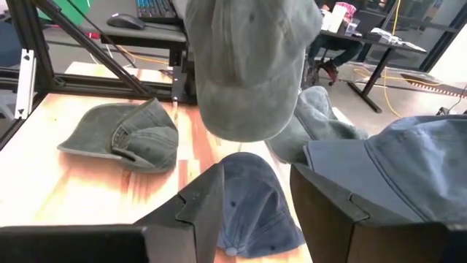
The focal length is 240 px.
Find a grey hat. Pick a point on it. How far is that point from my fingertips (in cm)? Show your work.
Where the fingertips would meet: pixel (260, 171), depth: about 10.9 cm
Grey hat: pixel (125, 132), depth: about 50.9 cm
Forward = object depth - fingertip depth = 50.9 - 10.9 = 40.0 cm
Right of the fingertips: about -25.3 cm
Down from the fingertips: about -1.6 cm
Straight-line distance = sqrt(forward^2 + right^2 + down^2) = sqrt(40.0^2 + (-25.3)^2 + (-1.6)^2) = 47.4 cm
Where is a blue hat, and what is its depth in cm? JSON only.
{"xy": [401, 168], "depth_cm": 25.5}
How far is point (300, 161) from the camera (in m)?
0.357
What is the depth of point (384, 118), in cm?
272.9
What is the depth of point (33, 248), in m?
0.035
